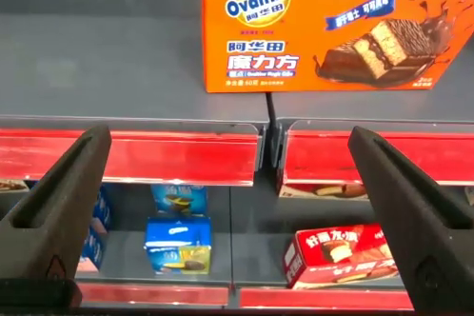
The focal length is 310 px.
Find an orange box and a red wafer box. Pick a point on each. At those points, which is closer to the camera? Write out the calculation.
Orange box: pixel (345, 30), depth ≈ 19.5 cm
Red wafer box: pixel (337, 254), depth ≈ 46.2 cm
Depths: 19.5 < 46.2
Closer to the camera: orange box
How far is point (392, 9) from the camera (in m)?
0.184
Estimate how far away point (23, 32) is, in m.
0.282
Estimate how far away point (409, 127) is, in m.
0.213
